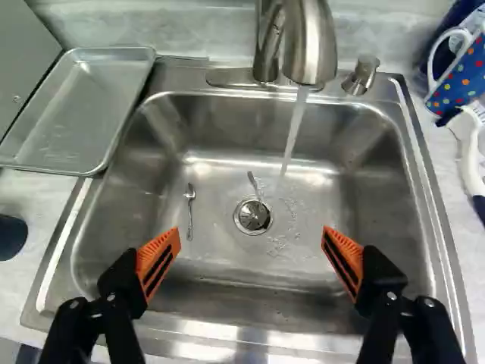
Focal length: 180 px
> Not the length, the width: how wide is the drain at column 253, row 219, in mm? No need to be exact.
110 millimetres
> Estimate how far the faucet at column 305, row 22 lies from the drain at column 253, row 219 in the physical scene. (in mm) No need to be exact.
429 millimetres
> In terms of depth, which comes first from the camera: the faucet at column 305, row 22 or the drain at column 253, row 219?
The faucet
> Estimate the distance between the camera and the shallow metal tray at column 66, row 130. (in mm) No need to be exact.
358 millimetres
